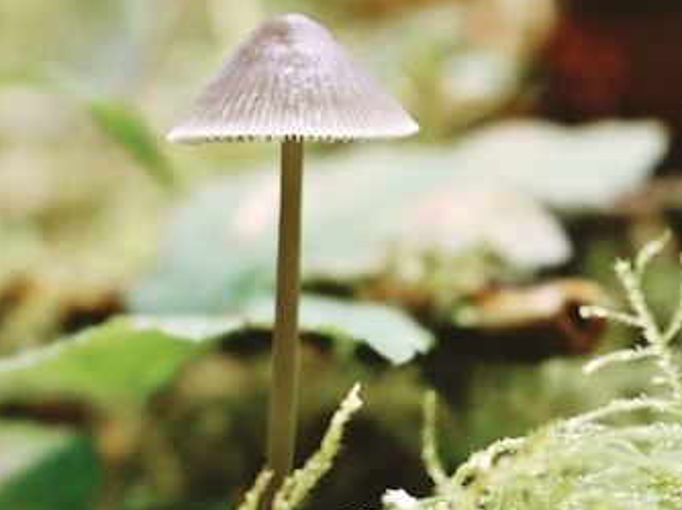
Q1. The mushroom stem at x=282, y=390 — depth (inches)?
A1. 7.2 inches

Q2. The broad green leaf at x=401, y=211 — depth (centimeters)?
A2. 25.8 centimeters

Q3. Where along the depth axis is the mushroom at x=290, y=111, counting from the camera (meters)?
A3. 0.169 meters

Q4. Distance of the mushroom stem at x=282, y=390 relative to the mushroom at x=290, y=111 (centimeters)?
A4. 3.3 centimeters

